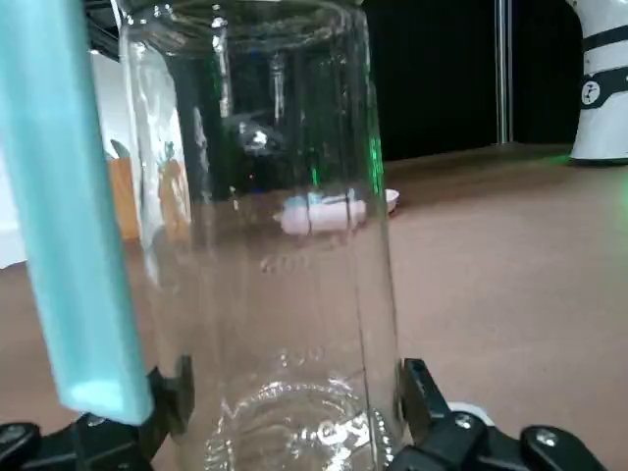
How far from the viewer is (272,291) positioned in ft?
0.413

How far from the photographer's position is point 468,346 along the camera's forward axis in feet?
0.661

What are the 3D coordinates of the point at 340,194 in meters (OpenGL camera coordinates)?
(0.008, 0.015, -0.125)

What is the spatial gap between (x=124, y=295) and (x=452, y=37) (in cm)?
136.4

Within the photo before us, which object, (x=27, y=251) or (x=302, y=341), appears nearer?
(x=27, y=251)

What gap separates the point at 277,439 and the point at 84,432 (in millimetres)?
59

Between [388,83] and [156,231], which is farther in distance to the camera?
[388,83]

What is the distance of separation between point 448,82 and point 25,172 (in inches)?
53.02

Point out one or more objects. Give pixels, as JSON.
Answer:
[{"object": "glass jar", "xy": [265, 236]}]

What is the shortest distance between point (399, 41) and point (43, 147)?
1.289 meters

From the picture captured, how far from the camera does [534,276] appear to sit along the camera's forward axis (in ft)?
0.889

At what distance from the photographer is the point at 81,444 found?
8.9 cm

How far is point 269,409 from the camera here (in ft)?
0.424

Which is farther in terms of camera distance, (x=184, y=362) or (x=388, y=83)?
(x=388, y=83)

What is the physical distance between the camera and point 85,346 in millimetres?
87

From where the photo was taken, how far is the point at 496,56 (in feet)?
4.006

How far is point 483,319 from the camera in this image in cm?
22.5

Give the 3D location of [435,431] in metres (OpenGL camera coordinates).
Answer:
(0.029, -0.047, -0.093)
